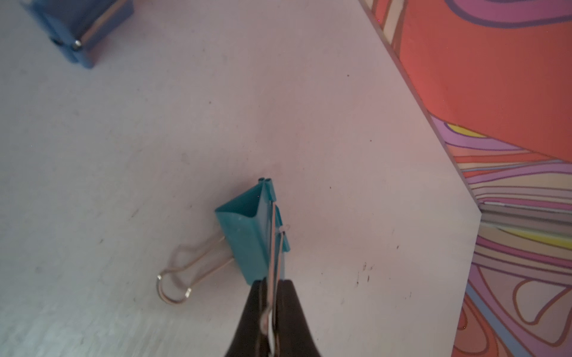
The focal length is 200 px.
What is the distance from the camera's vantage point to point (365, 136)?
174 mm

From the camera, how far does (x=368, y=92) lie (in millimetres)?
174

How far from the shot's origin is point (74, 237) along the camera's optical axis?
7.7 centimetres

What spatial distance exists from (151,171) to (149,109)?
2.5 centimetres

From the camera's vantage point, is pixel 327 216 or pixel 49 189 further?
pixel 327 216

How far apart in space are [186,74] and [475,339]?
22.61 inches

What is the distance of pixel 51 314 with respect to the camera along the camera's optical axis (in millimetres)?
75

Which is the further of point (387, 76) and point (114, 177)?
point (387, 76)

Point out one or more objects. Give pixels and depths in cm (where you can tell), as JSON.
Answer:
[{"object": "teal binder clip", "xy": [250, 234]}, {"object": "blue binder clip", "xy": [80, 28], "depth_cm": 7.3}]

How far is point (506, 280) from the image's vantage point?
1.190 ft

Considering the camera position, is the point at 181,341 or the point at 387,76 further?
the point at 387,76

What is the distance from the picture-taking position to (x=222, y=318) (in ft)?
0.360

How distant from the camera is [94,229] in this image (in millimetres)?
80

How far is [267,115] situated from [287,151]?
2.4cm

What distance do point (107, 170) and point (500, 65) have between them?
1.154 ft

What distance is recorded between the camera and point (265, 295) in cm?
8.1

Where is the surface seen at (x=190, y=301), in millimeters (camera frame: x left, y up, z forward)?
(44, -58, 101)

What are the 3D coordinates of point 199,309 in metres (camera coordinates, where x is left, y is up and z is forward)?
(0.040, -0.063, 0.103)
